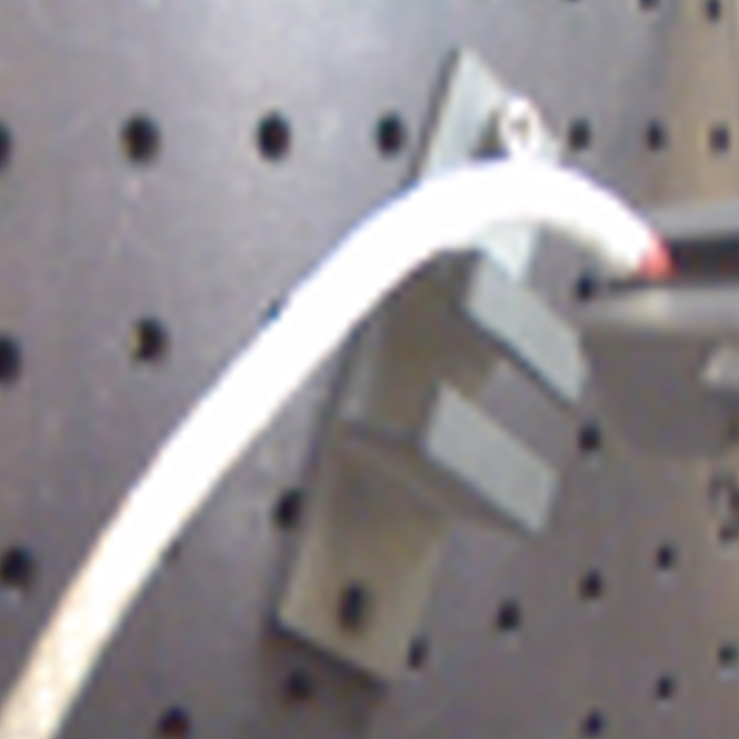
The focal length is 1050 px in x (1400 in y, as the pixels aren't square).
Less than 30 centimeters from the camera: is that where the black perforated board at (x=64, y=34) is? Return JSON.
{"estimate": true}
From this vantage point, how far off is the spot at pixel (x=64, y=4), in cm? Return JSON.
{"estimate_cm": 15.2}
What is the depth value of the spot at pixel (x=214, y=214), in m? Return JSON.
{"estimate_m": 0.169}
